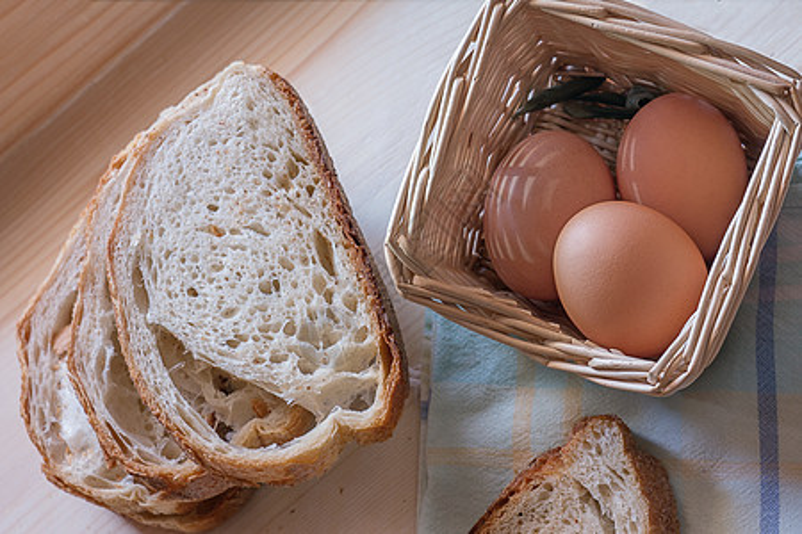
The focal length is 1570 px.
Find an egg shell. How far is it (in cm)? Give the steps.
Pixel: (685, 166)
Endpoints: (649, 104), (722, 237)
Size in the image = √((722 - 649)² + (237 - 104)²) = 152 px
Physical size ≈ 4.9 cm
Depth = focal length · physical size / size in the image = 1570 · 4.9 / 152 = 50.6 cm
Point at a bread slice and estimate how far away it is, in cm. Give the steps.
Pixel: (252, 287)
Endpoints: (202, 88), (298, 479)
Size in the image = √((298 - 202)² + (479 - 88)²) = 403 px
Physical size ≈ 14.3 cm
Depth = focal length · physical size / size in the image = 1570 · 14.3 / 403 = 55.7 cm
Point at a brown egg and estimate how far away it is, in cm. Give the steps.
Pixel: (539, 205)
Endpoints: (507, 285), (571, 134)
Size in the image = √((571 - 507)² + (285 - 134)²) = 164 px
Physical size ≈ 5.5 cm
Depth = focal length · physical size / size in the image = 1570 · 5.5 / 164 = 52.7 cm
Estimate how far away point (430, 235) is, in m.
0.529
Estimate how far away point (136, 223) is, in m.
0.567
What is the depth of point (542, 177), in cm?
52.1
